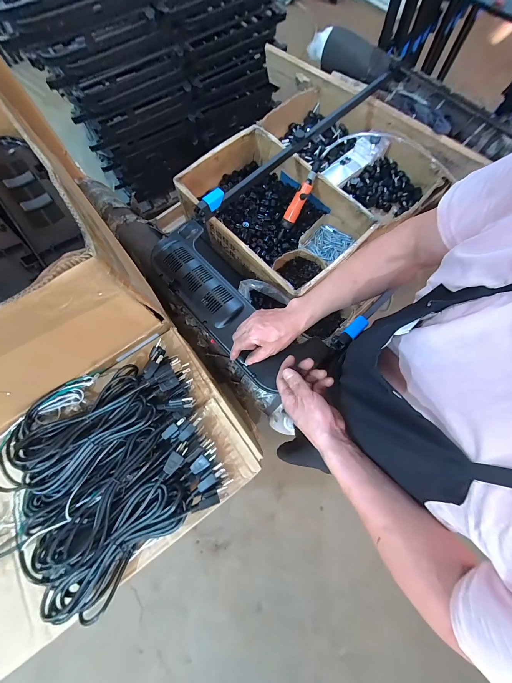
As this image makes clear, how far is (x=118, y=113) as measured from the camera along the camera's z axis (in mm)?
1170

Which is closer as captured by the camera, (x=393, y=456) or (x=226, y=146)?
(x=393, y=456)

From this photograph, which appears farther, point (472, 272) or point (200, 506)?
point (200, 506)

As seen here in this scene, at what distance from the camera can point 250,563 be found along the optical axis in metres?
1.285

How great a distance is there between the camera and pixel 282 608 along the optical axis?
4.138ft

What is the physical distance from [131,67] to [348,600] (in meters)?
2.600

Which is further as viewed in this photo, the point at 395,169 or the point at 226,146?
the point at 395,169

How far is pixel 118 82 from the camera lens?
43.07 inches

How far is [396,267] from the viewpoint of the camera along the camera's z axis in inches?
17.39

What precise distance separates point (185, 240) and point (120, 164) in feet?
3.694

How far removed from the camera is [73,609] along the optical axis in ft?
1.379

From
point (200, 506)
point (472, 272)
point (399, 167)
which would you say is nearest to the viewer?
point (472, 272)

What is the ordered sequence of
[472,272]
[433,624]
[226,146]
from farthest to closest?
[226,146], [433,624], [472,272]

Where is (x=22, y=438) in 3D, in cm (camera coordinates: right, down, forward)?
(-41.7, 16.9, 46.1)

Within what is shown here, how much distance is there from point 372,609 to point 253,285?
160.9 cm

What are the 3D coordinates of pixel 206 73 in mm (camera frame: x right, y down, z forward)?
(-244, -1303, 1208)

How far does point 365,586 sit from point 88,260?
175.3 centimetres

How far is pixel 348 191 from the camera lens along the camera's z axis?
89.6 centimetres

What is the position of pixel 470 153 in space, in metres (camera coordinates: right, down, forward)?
(0.644, -0.575, 0.806)

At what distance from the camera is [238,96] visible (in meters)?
1.471

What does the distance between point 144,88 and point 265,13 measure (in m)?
0.710

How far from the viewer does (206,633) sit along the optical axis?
1.225m

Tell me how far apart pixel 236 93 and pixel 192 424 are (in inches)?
72.80
